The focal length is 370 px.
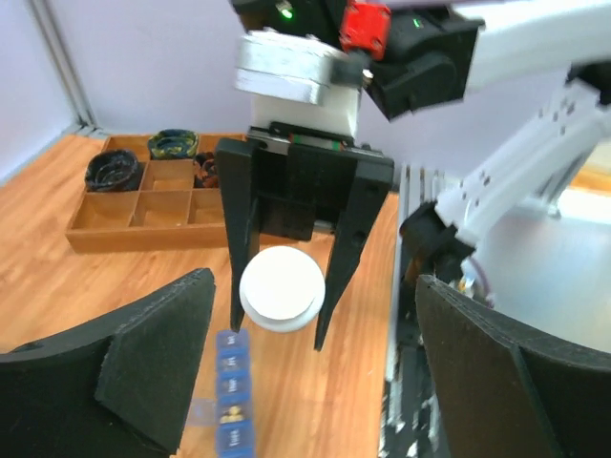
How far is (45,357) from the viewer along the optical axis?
0.199 ft

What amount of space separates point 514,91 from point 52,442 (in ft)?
2.488

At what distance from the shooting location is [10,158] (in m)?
0.701

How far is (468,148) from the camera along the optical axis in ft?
2.422

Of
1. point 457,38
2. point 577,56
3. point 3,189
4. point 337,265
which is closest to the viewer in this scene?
point 337,265

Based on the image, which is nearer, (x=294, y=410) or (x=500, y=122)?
(x=294, y=410)

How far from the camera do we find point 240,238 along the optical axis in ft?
0.748

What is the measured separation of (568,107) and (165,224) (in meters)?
0.572

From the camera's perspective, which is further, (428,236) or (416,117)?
(416,117)

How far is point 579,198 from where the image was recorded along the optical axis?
2.451 feet

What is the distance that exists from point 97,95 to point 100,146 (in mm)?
139

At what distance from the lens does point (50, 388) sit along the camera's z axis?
0.060 m

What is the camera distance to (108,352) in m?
0.076

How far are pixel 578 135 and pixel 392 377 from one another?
13.45 inches

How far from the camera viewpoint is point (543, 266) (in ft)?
2.037

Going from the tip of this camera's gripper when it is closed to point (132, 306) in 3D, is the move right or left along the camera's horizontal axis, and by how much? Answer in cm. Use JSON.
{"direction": "left", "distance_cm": 4.9}

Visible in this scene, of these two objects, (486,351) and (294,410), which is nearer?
(486,351)

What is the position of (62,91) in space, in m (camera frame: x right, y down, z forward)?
(-0.536, -0.305, 0.793)

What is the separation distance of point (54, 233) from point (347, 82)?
0.613m

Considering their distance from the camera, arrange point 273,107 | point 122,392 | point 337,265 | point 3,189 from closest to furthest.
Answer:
point 122,392
point 273,107
point 337,265
point 3,189

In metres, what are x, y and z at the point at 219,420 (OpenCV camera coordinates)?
(-0.101, 0.206, 0.407)

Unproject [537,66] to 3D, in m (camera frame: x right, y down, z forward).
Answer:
(0.183, -0.135, 0.299)

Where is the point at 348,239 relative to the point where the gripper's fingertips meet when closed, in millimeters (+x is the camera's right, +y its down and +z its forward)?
(23, -14, 75)

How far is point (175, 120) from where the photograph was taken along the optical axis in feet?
2.704

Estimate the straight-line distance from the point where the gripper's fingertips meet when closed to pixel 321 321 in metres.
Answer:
0.100

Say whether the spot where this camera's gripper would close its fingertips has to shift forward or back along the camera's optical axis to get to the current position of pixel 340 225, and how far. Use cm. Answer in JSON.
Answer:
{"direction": "forward", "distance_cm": 7.5}

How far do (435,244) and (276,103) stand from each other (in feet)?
1.009
